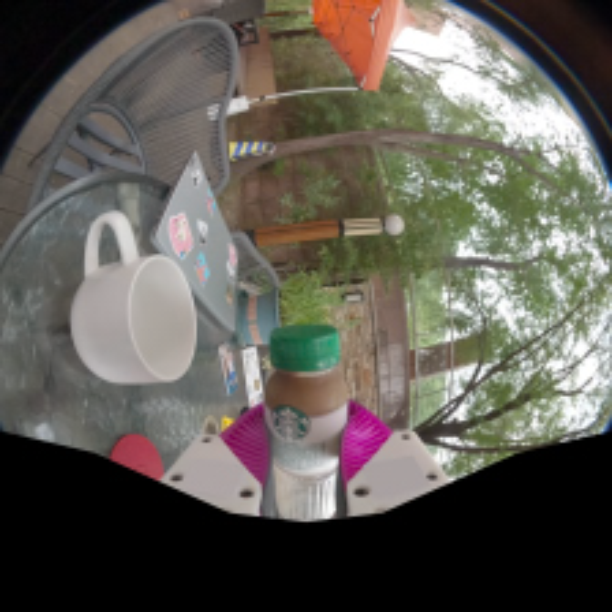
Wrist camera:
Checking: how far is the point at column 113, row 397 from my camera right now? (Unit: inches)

6.7 in

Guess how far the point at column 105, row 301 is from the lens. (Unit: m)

0.128 m

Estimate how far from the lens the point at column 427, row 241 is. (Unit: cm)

274.6 cm

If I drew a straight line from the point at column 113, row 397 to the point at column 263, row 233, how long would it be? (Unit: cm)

250.4 cm

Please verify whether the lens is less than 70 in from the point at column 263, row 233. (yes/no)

No

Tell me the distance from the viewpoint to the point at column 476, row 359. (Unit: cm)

323.4 cm

